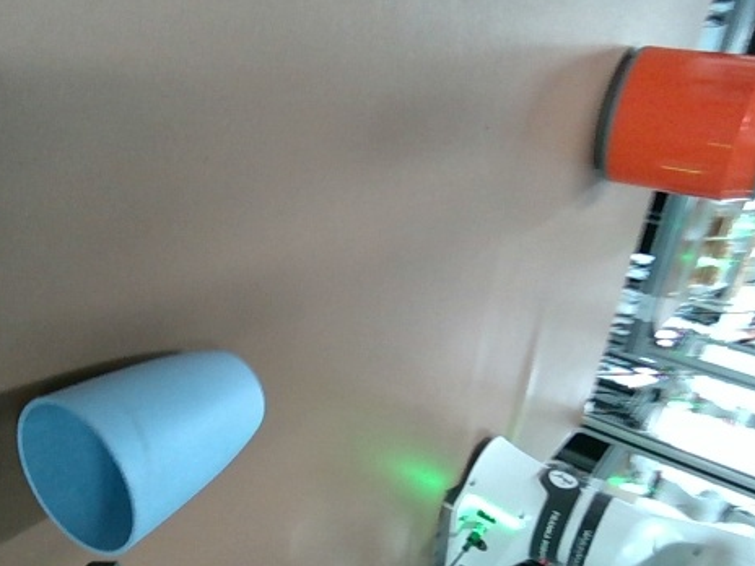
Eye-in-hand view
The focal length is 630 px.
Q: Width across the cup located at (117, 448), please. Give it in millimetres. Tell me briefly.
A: Around 72 millimeters across.
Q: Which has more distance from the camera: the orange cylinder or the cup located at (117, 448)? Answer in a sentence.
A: The orange cylinder is deeper.
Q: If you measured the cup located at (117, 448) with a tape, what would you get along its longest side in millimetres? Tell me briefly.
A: Roughly 120 millimeters at its longest.
